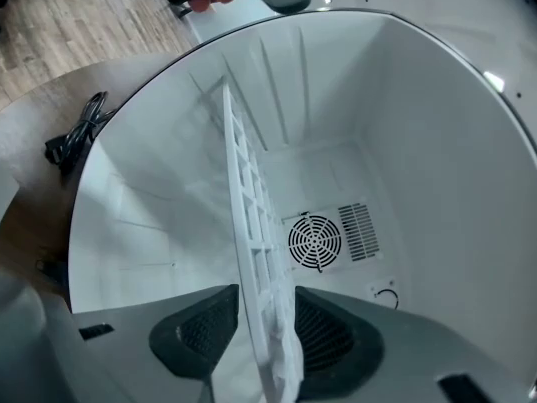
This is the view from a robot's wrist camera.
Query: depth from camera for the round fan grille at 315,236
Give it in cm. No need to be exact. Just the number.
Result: 23
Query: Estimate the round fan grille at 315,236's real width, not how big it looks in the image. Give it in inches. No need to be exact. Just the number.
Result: 3
